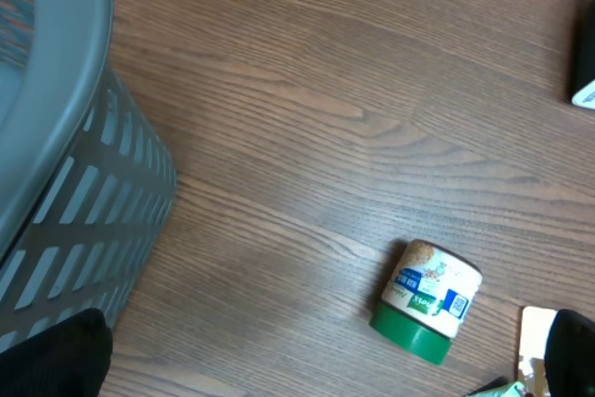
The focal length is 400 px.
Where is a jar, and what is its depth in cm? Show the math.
Pixel: (421, 310)
Endpoints: (402, 347), (450, 252)
Apparent size = √((450 - 402)² + (347 - 252)²) = 106 px
Actual size ≈ 8.2 cm
Distance = focal length × actual size / apparent size = 400 × 8.2 / 106 = 30.9 cm
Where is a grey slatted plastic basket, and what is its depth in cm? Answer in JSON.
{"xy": [32, 167], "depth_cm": 9.6}
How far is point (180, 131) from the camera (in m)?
0.378
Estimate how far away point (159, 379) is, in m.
0.352
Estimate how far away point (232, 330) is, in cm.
36.0
